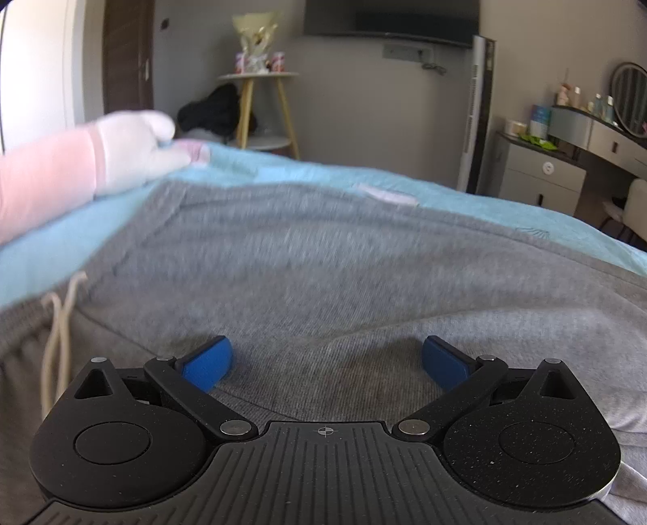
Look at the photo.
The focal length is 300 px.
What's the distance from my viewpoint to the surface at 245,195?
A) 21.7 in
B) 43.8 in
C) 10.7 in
C
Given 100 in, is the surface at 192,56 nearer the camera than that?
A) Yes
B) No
A
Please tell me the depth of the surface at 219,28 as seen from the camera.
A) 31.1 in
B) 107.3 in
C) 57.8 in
C
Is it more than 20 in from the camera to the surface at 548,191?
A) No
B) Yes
B
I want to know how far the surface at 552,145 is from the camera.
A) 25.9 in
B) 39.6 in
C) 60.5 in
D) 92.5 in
B
